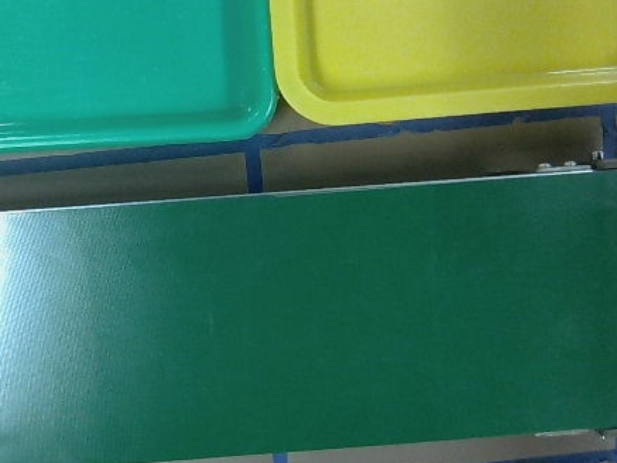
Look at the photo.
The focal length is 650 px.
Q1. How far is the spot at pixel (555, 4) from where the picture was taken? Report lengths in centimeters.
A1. Maybe 43.4cm.

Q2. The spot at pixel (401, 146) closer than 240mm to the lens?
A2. No

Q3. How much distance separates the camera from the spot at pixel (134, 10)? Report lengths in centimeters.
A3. 41.4cm, roughly.

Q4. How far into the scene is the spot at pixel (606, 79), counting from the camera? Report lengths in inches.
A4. It's 16.6in away.

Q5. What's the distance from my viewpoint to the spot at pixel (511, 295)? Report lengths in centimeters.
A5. It's 37.8cm away.

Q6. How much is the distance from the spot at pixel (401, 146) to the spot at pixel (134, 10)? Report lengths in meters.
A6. 0.194m

